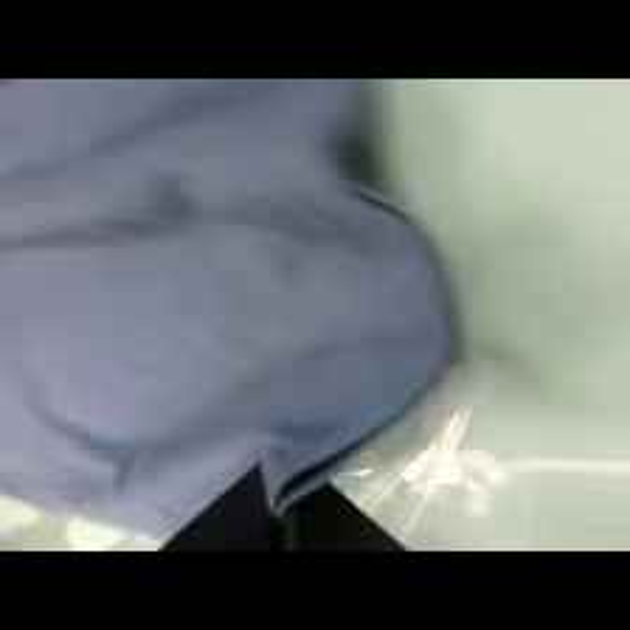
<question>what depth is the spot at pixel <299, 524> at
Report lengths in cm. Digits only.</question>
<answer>15.9</answer>
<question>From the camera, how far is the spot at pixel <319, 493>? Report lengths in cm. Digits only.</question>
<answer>16.3</answer>
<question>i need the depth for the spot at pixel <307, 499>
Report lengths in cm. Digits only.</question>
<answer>15.9</answer>
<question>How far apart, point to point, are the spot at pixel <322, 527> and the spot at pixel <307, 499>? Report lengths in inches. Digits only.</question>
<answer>0.7</answer>
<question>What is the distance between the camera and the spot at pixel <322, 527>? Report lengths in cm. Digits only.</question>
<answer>14.2</answer>
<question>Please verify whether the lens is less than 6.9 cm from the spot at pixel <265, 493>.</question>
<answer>No.</answer>
